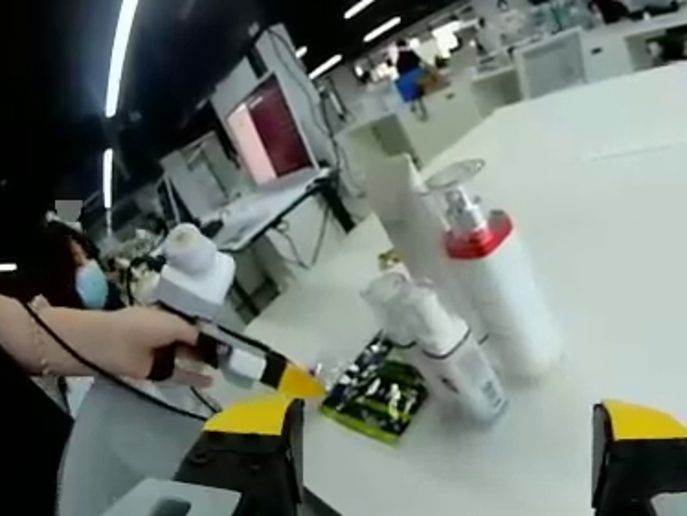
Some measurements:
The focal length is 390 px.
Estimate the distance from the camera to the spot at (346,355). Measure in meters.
0.434
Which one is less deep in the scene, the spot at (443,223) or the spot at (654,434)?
spot at (654,434)
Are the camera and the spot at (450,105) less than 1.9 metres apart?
no
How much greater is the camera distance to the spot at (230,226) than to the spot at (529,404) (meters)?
0.661
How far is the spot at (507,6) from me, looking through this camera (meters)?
4.273
